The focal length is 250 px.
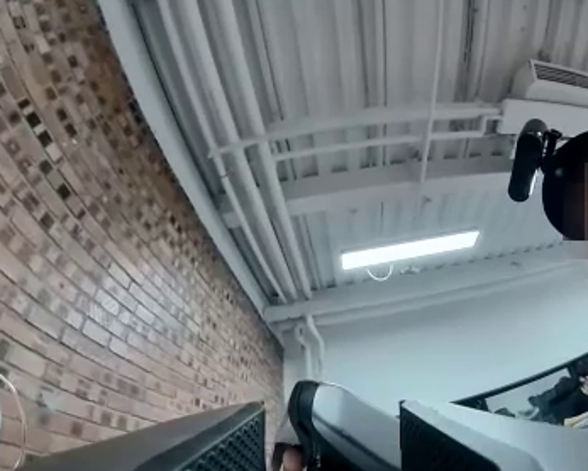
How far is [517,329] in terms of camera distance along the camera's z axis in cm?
228.7

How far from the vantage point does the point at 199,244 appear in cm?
157.6

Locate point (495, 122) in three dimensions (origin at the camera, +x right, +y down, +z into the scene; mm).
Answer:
(1608, -995, 1668)

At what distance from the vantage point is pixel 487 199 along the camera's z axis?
7.219 feet

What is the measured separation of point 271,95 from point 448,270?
260.6cm

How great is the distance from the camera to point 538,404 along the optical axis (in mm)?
1718

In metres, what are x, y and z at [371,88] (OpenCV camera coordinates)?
(0.507, -1.030, 1.623)

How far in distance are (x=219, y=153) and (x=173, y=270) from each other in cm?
70.5

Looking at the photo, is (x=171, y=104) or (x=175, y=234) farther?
(x=171, y=104)

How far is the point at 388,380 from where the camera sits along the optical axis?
2377 mm

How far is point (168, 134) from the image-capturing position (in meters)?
1.360

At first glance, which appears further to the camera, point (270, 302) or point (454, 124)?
point (270, 302)

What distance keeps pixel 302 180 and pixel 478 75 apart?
1588 millimetres

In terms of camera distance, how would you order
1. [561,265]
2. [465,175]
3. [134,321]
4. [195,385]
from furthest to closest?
[561,265], [465,175], [195,385], [134,321]

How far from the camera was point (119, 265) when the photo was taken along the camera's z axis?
2.950 ft

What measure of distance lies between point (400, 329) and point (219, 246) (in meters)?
2.244

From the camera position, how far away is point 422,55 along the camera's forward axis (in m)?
1.427

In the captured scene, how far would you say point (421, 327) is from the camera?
8.717 ft

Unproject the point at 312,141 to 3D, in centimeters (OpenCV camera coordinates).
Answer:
(12.8, -70.5, 188.2)

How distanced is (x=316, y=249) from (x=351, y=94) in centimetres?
155.6

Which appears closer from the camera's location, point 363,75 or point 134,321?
point 134,321

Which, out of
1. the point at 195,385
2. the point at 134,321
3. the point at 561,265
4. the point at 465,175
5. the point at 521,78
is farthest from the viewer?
the point at 561,265

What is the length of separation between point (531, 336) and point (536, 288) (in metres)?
0.743
